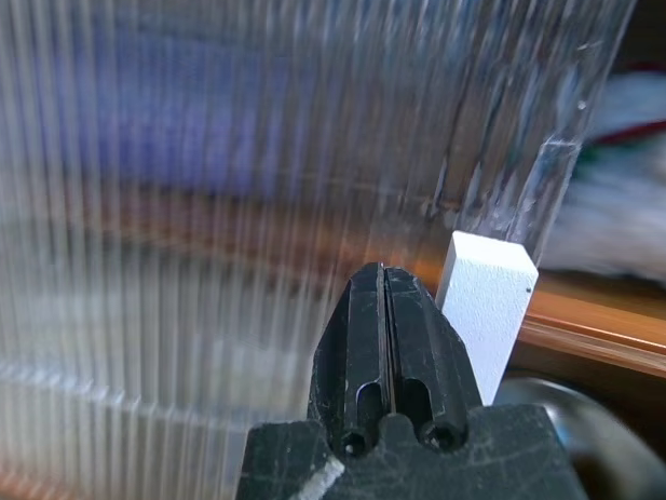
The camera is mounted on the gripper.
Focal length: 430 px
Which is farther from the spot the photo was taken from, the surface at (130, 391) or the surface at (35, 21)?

surface at (130, 391)

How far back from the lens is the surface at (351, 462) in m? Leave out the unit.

0.060

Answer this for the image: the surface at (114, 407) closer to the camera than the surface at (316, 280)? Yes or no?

No.

